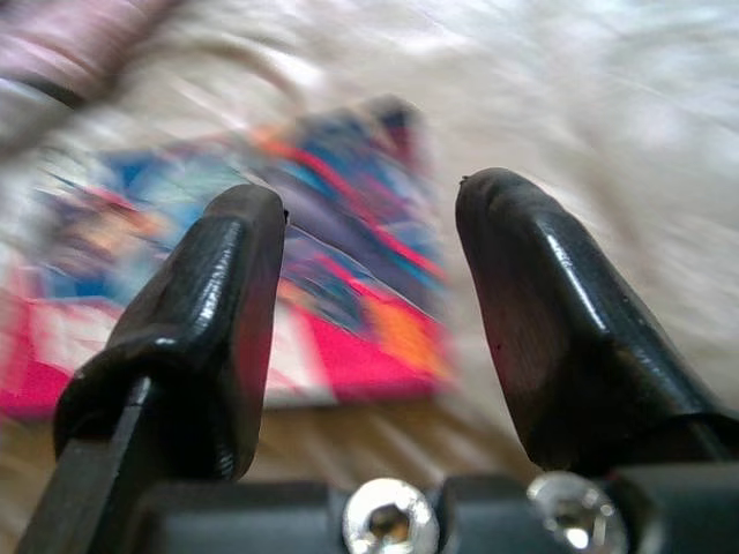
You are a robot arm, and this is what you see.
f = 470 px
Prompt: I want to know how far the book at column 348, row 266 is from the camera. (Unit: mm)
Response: 213 mm

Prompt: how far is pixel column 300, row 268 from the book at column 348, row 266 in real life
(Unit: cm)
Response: 2.3 cm

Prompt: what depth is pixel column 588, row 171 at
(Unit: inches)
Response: 9.4 in

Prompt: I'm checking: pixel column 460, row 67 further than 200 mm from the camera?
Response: Yep

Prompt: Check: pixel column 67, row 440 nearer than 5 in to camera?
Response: Yep

